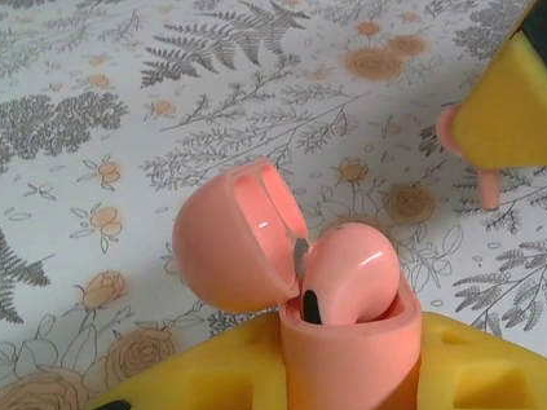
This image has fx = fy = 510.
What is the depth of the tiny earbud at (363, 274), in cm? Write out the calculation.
Physical size ~ 1.5 cm
Opposite edges: (304, 274), (400, 274)
Size in the image = 400 - 304 = 96 px
Distance = focal length * physical size / size in the image = 510 * 1.5 / 96 = 8.0 cm
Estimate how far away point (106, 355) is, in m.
0.201
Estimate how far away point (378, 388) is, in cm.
6.7
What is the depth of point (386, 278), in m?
0.076
